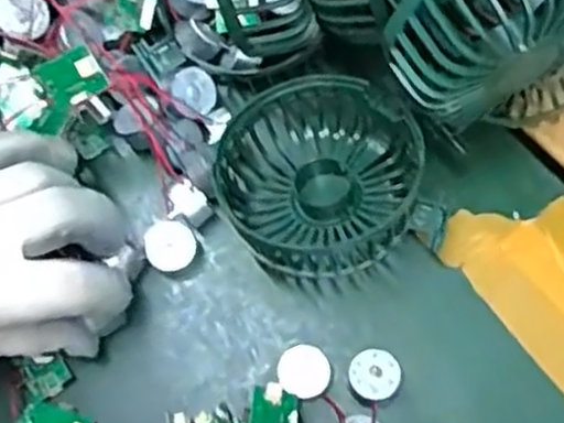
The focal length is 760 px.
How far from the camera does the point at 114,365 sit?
35.4cm

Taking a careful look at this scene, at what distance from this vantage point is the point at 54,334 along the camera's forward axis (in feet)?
1.086

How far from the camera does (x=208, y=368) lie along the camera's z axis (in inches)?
13.78

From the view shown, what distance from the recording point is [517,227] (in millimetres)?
358

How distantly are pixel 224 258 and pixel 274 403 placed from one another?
83mm

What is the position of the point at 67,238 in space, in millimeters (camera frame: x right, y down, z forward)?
(-84, 11, 307)

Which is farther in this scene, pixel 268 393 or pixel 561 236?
pixel 561 236

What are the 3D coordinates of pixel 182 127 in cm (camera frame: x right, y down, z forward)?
(-4.6, -3.9, 36.5)

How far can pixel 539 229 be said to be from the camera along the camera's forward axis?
35.7 centimetres

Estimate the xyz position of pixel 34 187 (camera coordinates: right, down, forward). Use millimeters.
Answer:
(-96, -9, 308)

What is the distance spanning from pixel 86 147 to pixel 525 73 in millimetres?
209

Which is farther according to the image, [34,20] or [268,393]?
[34,20]

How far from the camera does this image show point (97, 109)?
1.241ft

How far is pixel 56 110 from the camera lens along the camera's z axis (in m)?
0.337

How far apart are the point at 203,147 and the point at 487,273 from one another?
148 millimetres

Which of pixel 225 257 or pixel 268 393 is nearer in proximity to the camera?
pixel 268 393

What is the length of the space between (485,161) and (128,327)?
0.196m

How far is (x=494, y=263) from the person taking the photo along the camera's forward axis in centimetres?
35.7

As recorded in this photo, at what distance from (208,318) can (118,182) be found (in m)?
0.090

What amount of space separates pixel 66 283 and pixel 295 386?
0.346 feet

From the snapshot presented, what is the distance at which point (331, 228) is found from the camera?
0.350 m
